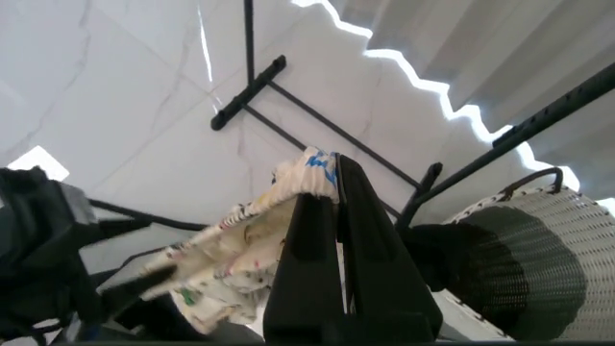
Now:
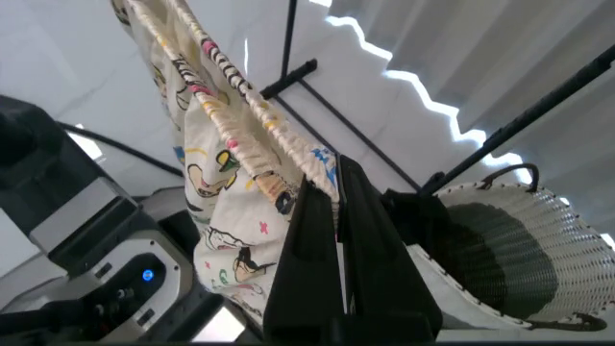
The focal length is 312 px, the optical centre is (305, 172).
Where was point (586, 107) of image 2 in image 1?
[591, 73]
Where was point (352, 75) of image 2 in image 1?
[327, 65]
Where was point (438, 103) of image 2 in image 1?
[426, 80]
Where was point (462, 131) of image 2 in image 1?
[455, 108]
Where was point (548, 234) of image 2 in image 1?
[571, 229]
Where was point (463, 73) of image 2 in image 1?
[450, 48]
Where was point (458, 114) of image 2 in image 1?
[449, 91]
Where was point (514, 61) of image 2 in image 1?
[507, 31]
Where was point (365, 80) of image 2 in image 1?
[343, 69]
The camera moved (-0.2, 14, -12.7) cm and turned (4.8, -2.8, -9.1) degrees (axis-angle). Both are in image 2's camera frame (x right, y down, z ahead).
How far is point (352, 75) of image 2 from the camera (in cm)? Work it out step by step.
Same point in image 1: (327, 65)
Lens distortion: small
Without the rotation = (327, 65) rotated by (-4.8, 2.8, 9.1) degrees = (356, 99)
Disparity in y = 99 − 75 = 24 px
Pixels from centre = 99 − 172 = -73 px
Depth = (focal length × move down − pixels from centre × move ahead) ÷ disparity = (312 × 14 − (-73) × (-12.7)) ÷ 24 = (4368 − 927.1) ÷ 24 = 3440.9 ÷ 24 = 143.4 cm
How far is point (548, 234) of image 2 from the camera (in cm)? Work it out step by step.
Same point in image 1: (571, 229)
Lens distortion: small
Without the rotation = (571, 229) rotated by (-4.8, 2.8, 9.1) degrees = (590, 306)
Disparity in y = 306 − 234 = 72 px
Pixels from centre = 306 − 172 = 134 px
Depth = (focal length × move down − pixels from centre × move ahead) ÷ disparity = (312 × 14 − 134 × (-12.7)) ÷ 72 = (4368 − (-1701.8)) ÷ 72 = 6069.8 ÷ 72 = 84.3 cm
